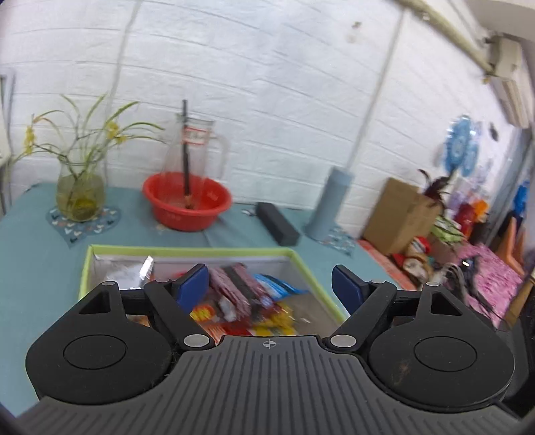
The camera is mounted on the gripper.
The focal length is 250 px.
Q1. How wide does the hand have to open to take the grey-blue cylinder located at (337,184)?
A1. Around 5.2cm, I'd say.

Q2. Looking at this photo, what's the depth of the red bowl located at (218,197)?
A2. It's roughly 55.6cm from the lens.

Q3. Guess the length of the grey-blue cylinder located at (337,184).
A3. 18.4cm or so.

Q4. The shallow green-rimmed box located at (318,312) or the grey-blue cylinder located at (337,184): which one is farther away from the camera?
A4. That would be the grey-blue cylinder.

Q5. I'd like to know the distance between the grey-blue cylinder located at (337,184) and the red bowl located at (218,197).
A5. Straight line: 27.5cm.

